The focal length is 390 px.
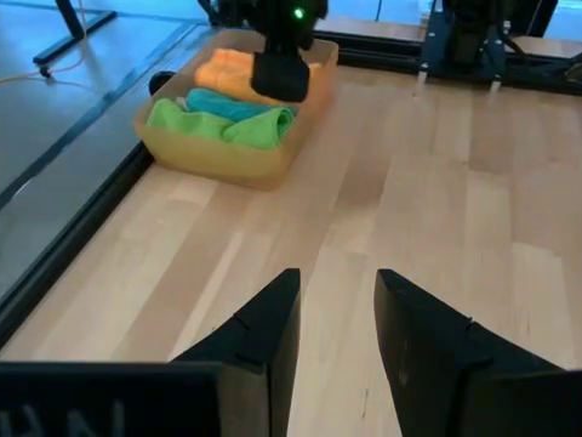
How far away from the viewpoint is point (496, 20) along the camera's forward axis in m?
0.522

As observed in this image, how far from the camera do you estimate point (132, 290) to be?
382 millimetres

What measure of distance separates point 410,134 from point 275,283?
1.533 feet

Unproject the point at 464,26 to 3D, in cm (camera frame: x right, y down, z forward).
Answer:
(24.5, -27.0, 54.3)

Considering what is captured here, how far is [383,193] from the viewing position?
44.7 cm

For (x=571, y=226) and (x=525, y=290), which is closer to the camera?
(x=525, y=290)

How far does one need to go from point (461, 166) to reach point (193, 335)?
35.7cm

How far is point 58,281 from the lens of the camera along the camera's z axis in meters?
0.394

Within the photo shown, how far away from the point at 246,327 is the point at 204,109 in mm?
464

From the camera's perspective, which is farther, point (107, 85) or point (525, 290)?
point (107, 85)

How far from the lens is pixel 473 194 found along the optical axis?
438 millimetres

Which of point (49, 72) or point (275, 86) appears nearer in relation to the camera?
point (275, 86)

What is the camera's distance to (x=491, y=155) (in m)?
0.479

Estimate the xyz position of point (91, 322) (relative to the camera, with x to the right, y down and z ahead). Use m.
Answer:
(-0.183, 0.095, 0.362)

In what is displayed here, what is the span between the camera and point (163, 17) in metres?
2.781

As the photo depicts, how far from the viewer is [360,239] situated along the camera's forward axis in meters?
0.406

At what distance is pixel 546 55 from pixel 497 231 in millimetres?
400

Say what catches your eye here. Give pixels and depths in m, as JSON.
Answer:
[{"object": "orange basket", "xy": [229, 163], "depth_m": 0.446}]
